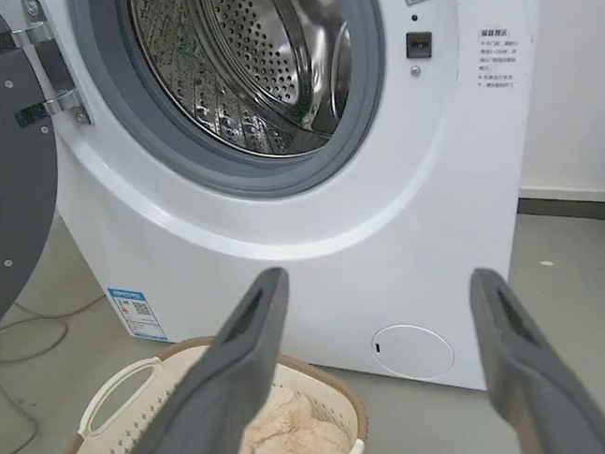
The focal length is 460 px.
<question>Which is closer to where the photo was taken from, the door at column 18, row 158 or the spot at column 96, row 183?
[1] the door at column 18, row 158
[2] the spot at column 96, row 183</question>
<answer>1</answer>
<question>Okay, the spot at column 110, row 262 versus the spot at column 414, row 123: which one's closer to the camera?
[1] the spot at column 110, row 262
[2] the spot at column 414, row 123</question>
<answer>2</answer>
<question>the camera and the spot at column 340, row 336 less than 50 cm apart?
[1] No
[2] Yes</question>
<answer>1</answer>
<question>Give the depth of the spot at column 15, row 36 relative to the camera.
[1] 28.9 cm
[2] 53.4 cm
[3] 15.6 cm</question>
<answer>2</answer>
